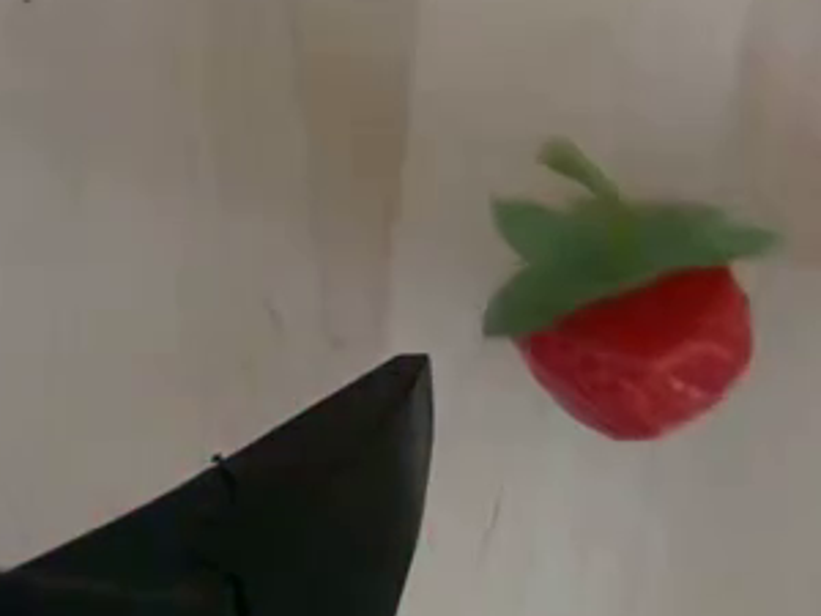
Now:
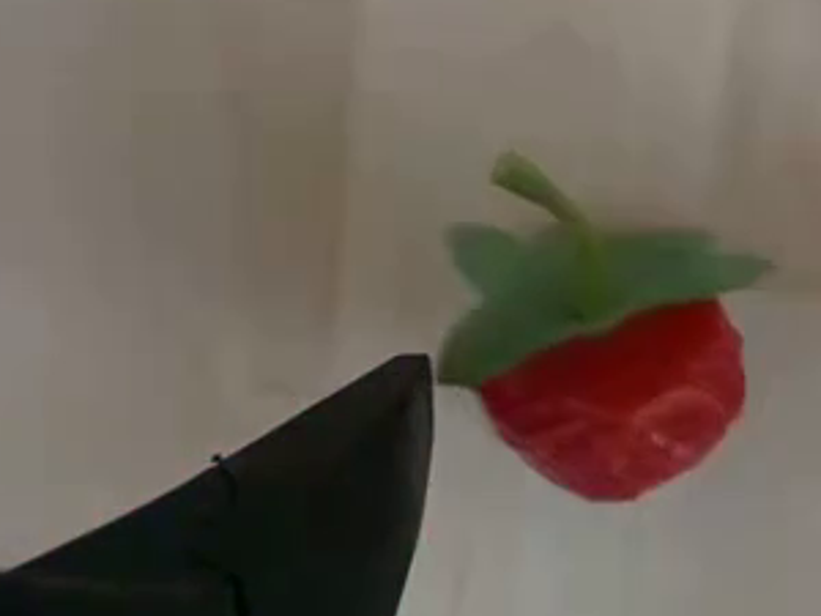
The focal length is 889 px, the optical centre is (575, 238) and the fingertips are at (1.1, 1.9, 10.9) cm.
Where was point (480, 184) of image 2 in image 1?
[526, 162]
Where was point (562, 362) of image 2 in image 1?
[593, 317]
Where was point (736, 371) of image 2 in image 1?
[745, 327]
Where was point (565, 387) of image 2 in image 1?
[595, 339]
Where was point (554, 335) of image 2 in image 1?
[586, 294]
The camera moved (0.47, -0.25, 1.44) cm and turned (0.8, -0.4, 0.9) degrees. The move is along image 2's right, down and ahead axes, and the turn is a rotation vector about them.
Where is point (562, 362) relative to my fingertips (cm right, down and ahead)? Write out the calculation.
Same point in image 1: (593, 317)
Lens distortion: small
Without the rotation = (593, 317) rotated by (-0.8, 0.4, -0.9) degrees = (601, 329)
Disparity in x = 601 - 562 = 39 px
Pixels from centre = 601 - 575 = 26 px
Depth = (focal length * move right - pixels from centre * move ahead) / disparity = (889 * 0.47 - 26 * 1.44) / 39 = (417.83 - 37.44) / 39 = 380.39 / 39 = 9.8 cm
Right of the camera = (x - centre x) * depth / focal length = (562 - 575) * 9.8 / 889 = -0.1 cm
Down from the camera = (y - centre y) * depth / focal length = (362 - 238) * 9.8 / 889 = 1.4 cm
From the fingertips = (right, down, depth) - fingertips = (-0.1, 1.4, 9.8) - (1.1, 1.9, 10.9) = (-1.2, -0.5, -1.1) cm
Would the fingertips close on that exact spot? yes
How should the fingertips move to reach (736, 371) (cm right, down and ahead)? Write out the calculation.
Same point in image 1: (745, 327)
Lens distortion: small
Without the rotation = (745, 327) rotated by (-0.8, 0.4, -0.9) degrees = (753, 337)
Disparity in y = 337 - 371 = -34 px
Pixels from centre = 337 - 238 = 99 px
Depth = (focal length * move down - pixels from centre * move ahead) / disparity = (889 * (-0.25) - 99 * 1.44) / (-34) = (-222.25 - 142.56) / (-34) = -364.81 / (-34) = 10.7 cm
Right of the camera = (x - centre x) * depth / focal length = (736 - 575) * 10.7 / 889 = 1.9 cm
Down from the camera = (y - centre y) * depth / focal length = (371 - 238) * 10.7 / 889 = 1.6 cm
From the fingertips = (right, down, depth) - fingertips = (1.9, 1.6, 10.7) - (1.1, 1.9, 10.9) = (0.8, -0.3, -0.2) cm
Would the fingertips close on that exact spot? yes
